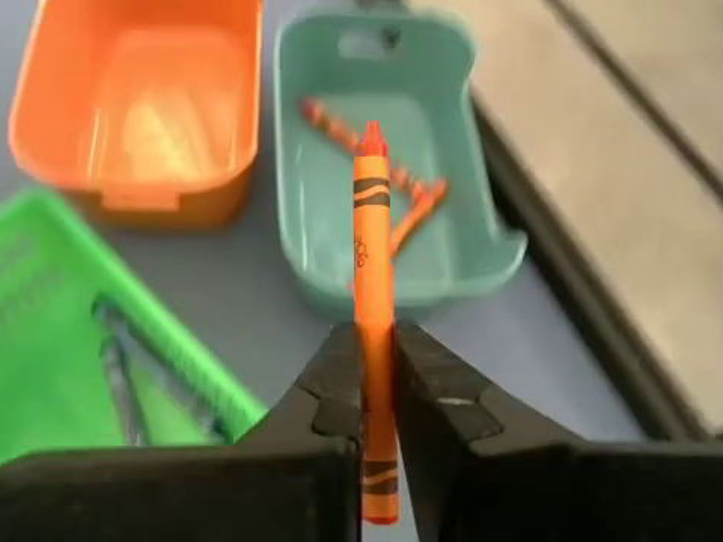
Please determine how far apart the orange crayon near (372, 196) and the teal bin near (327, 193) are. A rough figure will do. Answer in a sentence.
A string stretched from the orange crayon near (372, 196) to the teal bin near (327, 193) would measure 165 mm.
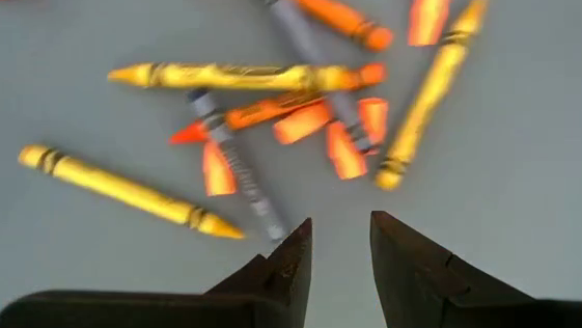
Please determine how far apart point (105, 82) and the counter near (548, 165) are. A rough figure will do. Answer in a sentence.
A string stretched from point (105, 82) to the counter near (548, 165) would measure 215 mm.
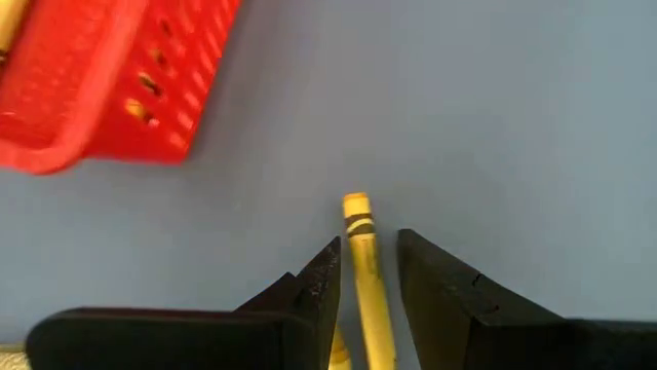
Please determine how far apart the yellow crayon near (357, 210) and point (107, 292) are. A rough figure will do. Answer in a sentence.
A string stretched from the yellow crayon near (357, 210) to point (107, 292) would measure 89 mm.
